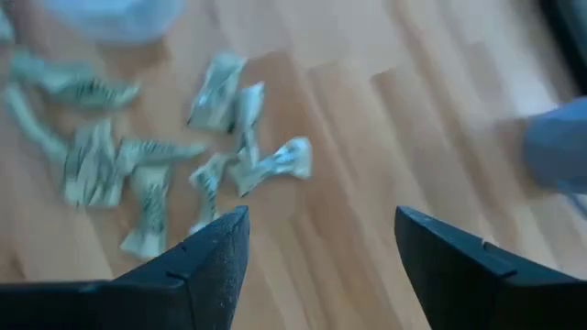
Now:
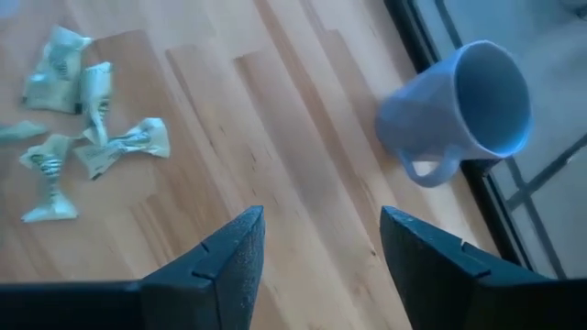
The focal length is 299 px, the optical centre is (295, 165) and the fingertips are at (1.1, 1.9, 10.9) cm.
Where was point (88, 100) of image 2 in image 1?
[243, 121]
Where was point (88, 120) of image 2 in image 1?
[242, 141]
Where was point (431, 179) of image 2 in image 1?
out of view
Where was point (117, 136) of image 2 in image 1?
[266, 156]
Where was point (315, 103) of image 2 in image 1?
[456, 124]
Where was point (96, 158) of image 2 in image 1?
[248, 178]
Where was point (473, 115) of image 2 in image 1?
out of view
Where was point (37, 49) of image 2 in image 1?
[201, 72]
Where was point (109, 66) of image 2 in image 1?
[261, 88]
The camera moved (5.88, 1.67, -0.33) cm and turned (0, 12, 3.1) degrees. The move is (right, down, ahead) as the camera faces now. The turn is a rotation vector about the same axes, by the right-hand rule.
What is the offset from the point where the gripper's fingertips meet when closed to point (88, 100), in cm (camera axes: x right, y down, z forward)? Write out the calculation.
Match in image 1: (243, 121)
Lens distortion: small
With the camera's turn undone = (243, 121) rotated by (0, -12, -3.1) degrees = (173, 123)
Parallax in x = 173 - 88 = 85 px
Pixels from centre = 173 - 295 = -122 px
Depth = (focal length * move right - pixels from centre * move ahead) / parallax = (299 * 5.88 - (-122) * (-0.33)) / 85 = (1758.12 - 40.26) / 85 = 1717.86 / 85 = 20.2 cm
Right of the camera ~ -14.2 cm
Down from the camera ~ -4.5 cm
From the fingertips = (right, down, depth) - fingertips = (-14.2, -4.5, 20.2) - (1.1, 1.9, 10.9) = (-15.3, -6.4, 9.3) cm
Between the fingers? no
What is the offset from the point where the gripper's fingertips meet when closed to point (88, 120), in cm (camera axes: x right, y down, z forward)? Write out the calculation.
Match in image 1: (242, 141)
Lens distortion: small
With the camera's turn undone = (242, 141) rotated by (0, -12, -3.1) degrees = (173, 144)
Parallax in x = 173 - 88 = 85 px
Pixels from centre = 173 - 295 = -122 px
Depth = (focal length * move right - pixels from centre * move ahead) / parallax = (299 * 5.88 - (-122) * (-0.33)) / 85 = (1758.12 - 40.26) / 85 = 1717.86 / 85 = 20.2 cm
Right of the camera ~ -14.2 cm
Down from the camera ~ -3.1 cm
From the fingertips = (right, down, depth) - fingertips = (-14.2, -3.1, 20.2) - (1.1, 1.9, 10.9) = (-15.3, -5.0, 9.3) cm
Between the fingers? no
